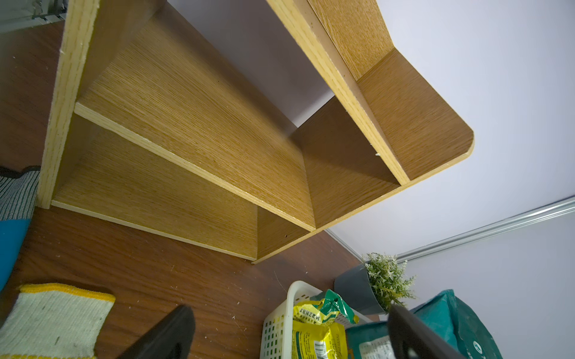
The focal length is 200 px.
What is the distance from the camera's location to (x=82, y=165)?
10.96 inches

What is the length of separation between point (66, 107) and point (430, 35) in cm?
56.5

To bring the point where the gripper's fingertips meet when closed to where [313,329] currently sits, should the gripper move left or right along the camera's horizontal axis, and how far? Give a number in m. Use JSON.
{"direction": "right", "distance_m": 0.039}

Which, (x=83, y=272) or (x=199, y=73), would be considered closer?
(x=83, y=272)

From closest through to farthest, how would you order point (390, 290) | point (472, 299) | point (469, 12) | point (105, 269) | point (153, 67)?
point (153, 67) → point (105, 269) → point (469, 12) → point (390, 290) → point (472, 299)

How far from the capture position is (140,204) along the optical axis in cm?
30.4

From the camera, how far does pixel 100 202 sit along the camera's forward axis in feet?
0.890

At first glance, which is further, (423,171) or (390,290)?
(390,290)

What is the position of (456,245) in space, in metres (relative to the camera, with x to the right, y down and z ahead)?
(0.663, 0.205, 0.788)

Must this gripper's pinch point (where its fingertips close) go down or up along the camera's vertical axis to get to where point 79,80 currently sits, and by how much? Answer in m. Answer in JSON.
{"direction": "up", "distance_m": 0.124}

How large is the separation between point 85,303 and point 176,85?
251mm

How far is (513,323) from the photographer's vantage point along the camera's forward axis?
60.4 cm

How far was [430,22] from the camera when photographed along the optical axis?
1.273 feet

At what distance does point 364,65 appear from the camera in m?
0.375

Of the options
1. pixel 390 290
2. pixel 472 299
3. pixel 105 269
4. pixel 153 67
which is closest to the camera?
pixel 153 67

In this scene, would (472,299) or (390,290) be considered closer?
(390,290)

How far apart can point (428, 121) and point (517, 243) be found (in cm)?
76.9

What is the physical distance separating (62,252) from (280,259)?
0.370m

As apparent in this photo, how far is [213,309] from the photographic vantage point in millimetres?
326

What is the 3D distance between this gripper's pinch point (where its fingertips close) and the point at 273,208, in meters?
0.186

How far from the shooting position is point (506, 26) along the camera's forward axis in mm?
386

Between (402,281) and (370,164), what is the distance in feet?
1.251

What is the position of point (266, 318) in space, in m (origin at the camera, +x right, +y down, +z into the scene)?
(-0.039, 0.221, 0.370)

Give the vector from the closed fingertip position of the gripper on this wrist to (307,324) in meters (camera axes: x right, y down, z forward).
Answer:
(0.031, 0.144, 0.217)

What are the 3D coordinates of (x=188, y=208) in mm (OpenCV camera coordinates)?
(-175, 32, 357)

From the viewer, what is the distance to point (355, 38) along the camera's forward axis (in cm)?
34.6

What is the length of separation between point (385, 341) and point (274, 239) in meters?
0.240
